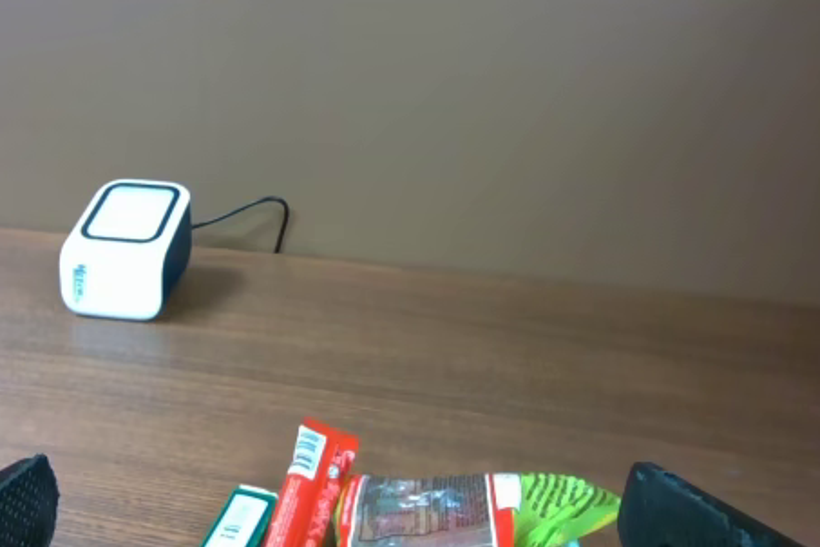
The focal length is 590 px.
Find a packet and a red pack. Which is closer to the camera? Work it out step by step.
Packet: pixel (446, 537), depth ~ 24.0 cm
Red pack: pixel (326, 446), depth ~ 28.5 cm
Compare the depths: 24.0 < 28.5
Closer: packet
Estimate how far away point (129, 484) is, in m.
0.338
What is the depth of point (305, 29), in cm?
55.5
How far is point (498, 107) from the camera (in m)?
0.564
